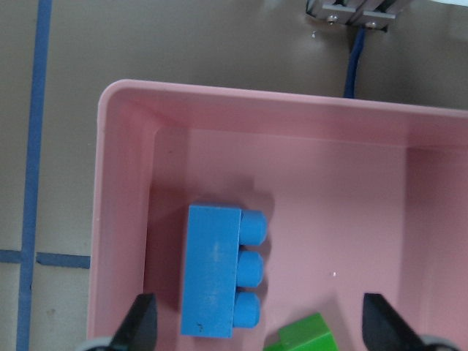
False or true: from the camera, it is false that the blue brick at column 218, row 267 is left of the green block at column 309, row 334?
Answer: False.
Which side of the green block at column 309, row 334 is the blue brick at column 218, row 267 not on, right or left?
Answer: Right.
